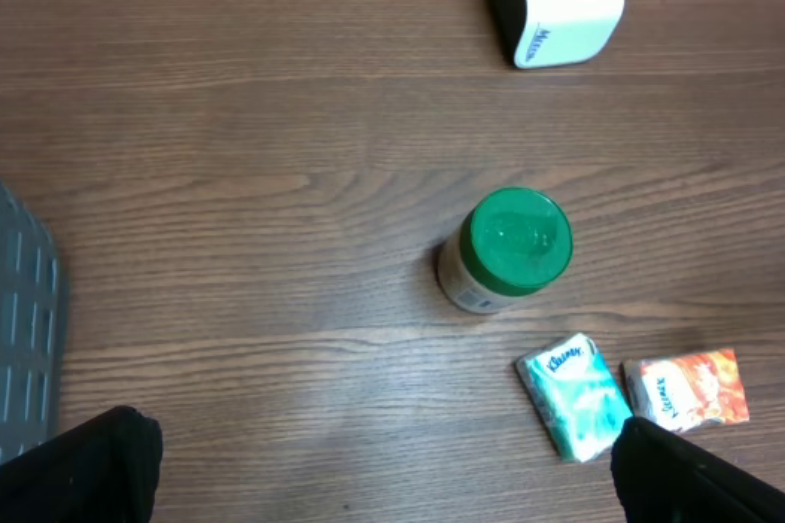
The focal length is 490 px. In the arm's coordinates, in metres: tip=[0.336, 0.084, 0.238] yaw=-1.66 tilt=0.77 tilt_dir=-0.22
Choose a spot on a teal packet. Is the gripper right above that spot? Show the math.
Teal packet: at (577, 395)
Spot straight below the gripper: (335, 422)
Error right in the image: about 0.161 m
Error up in the image: about 0.017 m
Image right, in the arm's axes = (cos(yaw), sin(yaw)) = (cos(-1.66), sin(-1.66)) = (-0.089, -0.996)
Image up, in the arm's axes = (-sin(yaw), cos(yaw)) = (0.996, -0.089)
Move = error right * image right + error up * image up = 0.161 * (-0.089, -0.996) + 0.017 * (0.996, -0.089) = (0.003, -0.162) m
Target = tip + move = (0.336, 0.084) + (0.003, -0.162) = (0.339, -0.078) m
Distance to move = sqrt(0.003^2 + (-0.162)^2) = 0.162 m
Lined up (within 0.02 m)? 0.162 >= 0.02, so no
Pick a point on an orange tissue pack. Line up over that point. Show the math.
Orange tissue pack: at (685, 389)
Spot straight below the gripper: (335, 422)
Error right in the image: about 0.241 m
Error up in the image: about 0.023 m
Image right, in the arm's axes = (cos(yaw), sin(yaw)) = (cos(-1.66), sin(-1.66)) = (-0.089, -0.996)
Image up, in the arm's axes = (-sin(yaw), cos(yaw)) = (0.996, -0.089)
Move = error right * image right + error up * image up = 0.241 * (-0.089, -0.996) + 0.023 * (0.996, -0.089) = (0.001, -0.242) m
Target = tip + move = (0.336, 0.084) + (0.001, -0.242) = (0.337, -0.158) m
Distance to move = sqrt(0.001^2 + (-0.242)^2) = 0.242 m
Lined up already (within 0.02 m)? 0.242 >= 0.02, so no
